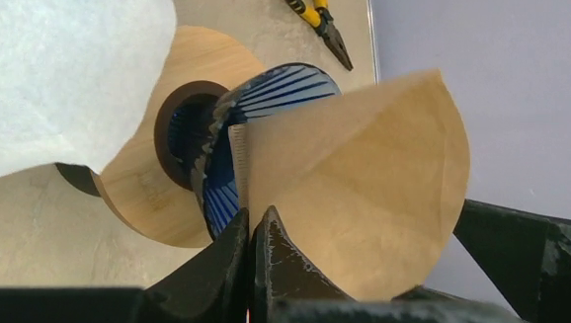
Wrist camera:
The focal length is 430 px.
Operator: Need to know how much deeper the spot at pixel (182, 142) is than the spot at pixel (225, 198). I need it in inches.
Robot: Depth difference is 2.2 inches.
Operator: Need to know how much deeper the spot at pixel (524, 144) is than the spot at pixel (396, 247). I need it in inches.
Robot: Depth difference is 13.8 inches.
Operator: Need to know how much deeper the spot at pixel (485, 78) is than the spot at pixel (221, 125). I need it in inches.
Robot: Depth difference is 14.7 inches.
Operator: How far away does the spot at pixel (224, 152) sit from the point where this was shot? I need it in inches.
Robot: Close to 6.4 inches.
Operator: How far is the spot at pixel (182, 142) located from the spot at pixel (396, 247)? I need it in inches.
Robot: About 4.7 inches apart.
